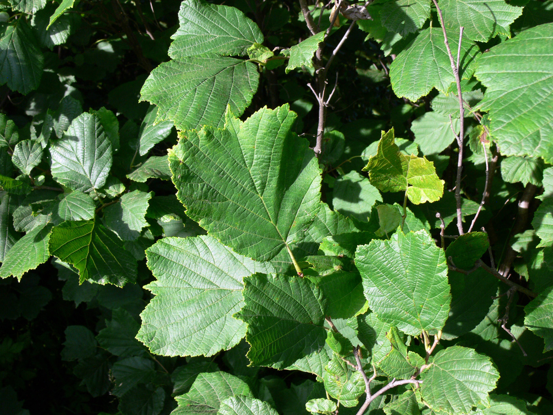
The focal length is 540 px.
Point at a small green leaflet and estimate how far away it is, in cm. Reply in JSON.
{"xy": [249, 182], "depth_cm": 35.0}
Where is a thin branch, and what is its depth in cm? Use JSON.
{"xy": [485, 189], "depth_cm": 43.8}
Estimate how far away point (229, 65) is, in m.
0.45
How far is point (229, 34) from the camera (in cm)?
47.2
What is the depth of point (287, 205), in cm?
35.6
